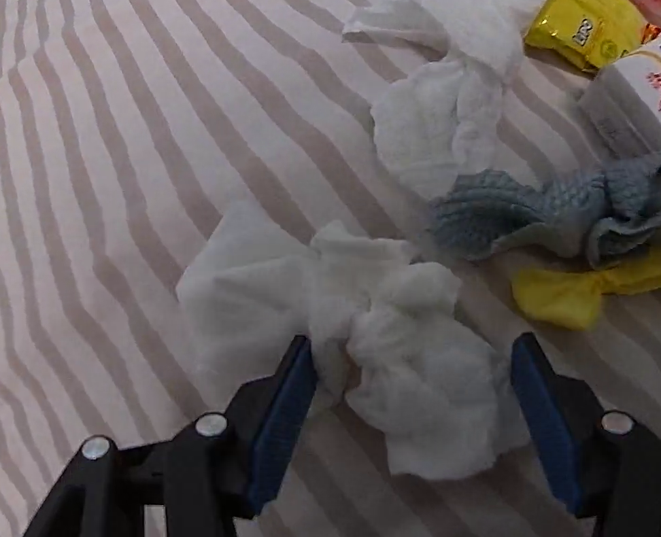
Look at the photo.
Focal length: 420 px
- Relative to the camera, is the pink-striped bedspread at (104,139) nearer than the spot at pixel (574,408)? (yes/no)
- No.
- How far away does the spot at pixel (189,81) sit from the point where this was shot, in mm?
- About 171mm.
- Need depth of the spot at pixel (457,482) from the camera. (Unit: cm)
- About 10.7cm.
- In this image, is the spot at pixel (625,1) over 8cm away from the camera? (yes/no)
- Yes.
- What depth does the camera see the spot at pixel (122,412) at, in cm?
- About 12.8cm.
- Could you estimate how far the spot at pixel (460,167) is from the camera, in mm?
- About 140mm.
